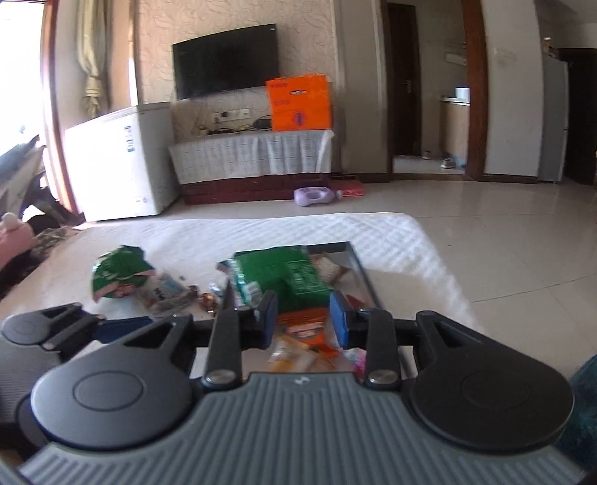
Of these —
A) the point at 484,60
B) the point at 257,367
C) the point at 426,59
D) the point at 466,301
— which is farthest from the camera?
the point at 426,59

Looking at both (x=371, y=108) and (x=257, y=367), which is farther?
(x=371, y=108)

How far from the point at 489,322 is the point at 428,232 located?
0.74 metres

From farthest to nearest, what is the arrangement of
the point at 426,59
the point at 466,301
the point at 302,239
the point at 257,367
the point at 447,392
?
the point at 426,59
the point at 302,239
the point at 466,301
the point at 257,367
the point at 447,392

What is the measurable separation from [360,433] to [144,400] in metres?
0.04

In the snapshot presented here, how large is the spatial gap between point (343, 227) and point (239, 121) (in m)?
2.03

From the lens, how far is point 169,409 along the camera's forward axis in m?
0.04

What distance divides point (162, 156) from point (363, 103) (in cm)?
170.5

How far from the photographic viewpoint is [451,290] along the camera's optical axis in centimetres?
33.7

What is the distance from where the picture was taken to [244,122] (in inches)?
87.91

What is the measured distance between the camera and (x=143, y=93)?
83.08 inches

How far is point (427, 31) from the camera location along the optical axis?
2667mm

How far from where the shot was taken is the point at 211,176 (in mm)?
2022

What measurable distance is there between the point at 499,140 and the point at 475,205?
989 millimetres

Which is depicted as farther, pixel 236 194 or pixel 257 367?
pixel 236 194

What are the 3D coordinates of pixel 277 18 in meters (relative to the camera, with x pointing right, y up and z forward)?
(-0.222, 1.779, 1.817)

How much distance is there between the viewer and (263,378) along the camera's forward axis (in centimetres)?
5.7

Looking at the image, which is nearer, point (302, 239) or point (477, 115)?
point (302, 239)

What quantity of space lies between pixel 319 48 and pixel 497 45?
1759mm

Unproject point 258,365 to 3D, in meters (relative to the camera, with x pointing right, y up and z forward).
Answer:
(-0.047, -0.142, 0.263)

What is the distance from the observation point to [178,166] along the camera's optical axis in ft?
6.51

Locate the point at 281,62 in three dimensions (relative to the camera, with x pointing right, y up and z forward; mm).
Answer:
(-180, 1401, 1999)

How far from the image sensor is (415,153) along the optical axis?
11.166 ft
